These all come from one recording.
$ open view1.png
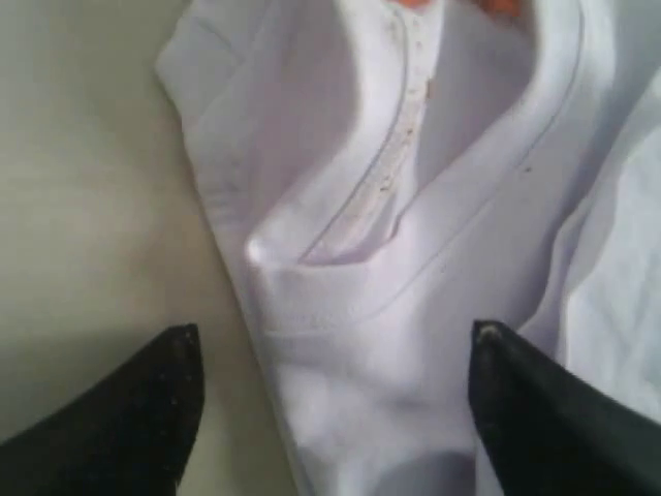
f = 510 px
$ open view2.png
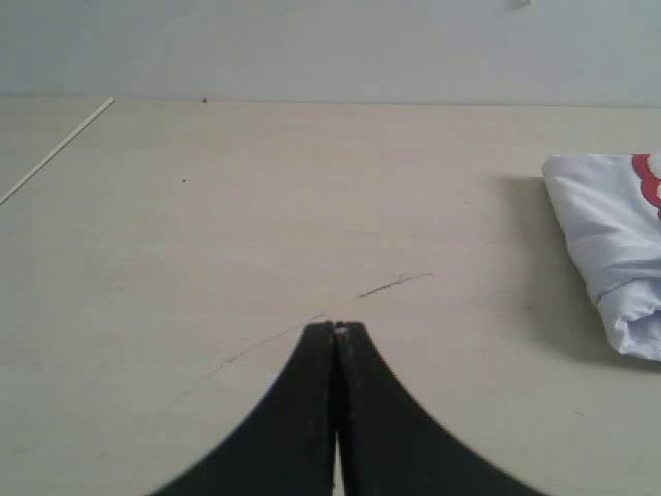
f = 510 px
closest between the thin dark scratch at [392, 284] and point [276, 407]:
point [276, 407]
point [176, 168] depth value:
544 millimeters
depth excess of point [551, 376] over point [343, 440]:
221 millimeters
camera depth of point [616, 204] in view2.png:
410 millimeters
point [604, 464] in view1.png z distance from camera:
65 millimeters
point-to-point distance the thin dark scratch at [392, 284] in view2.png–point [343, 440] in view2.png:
296 millimeters
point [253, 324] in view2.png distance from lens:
359 millimeters
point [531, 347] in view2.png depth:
336 millimeters
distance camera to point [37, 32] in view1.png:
120 millimeters
